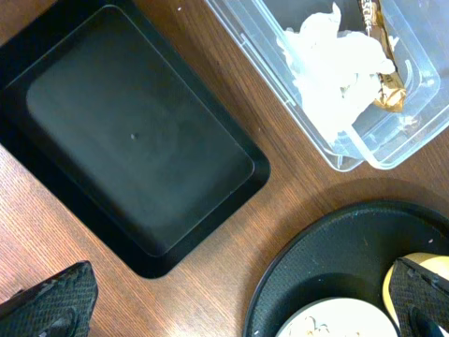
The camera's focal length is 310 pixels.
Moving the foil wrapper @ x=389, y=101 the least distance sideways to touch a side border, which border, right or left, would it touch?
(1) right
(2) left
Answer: (1) right
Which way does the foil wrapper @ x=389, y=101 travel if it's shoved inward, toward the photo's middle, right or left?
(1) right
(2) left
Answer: (2) left
